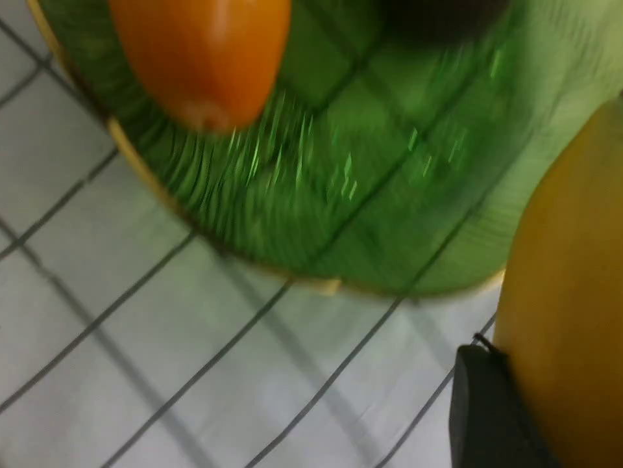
**Question:** Give the depth of point (223, 188) relative to the camera.
**Answer:** 9.6 inches

**Question:** Estimate the camera's range to point (359, 266).
**Answer:** 9.6 inches

**Question:** How far would I have to move to get from point (223, 188) to point (390, 435) in a straight line?
**Answer:** 5.3 inches

**Question:** How far away does point (18, 94) sit from the point where this was shot?
**Answer:** 9.3 inches

**Question:** If I'm looking through this camera, how far away is point (321, 383)?
**Answer:** 10.2 inches

**Question:** From the camera, how far is point (390, 435)?
**Answer:** 10.4 inches

**Question:** Depth estimate for point (262, 338), please.
**Answer:** 9.9 inches

**Question:** From where this photo was taken, how far away is point (368, 92)?
**Answer:** 10.6 inches

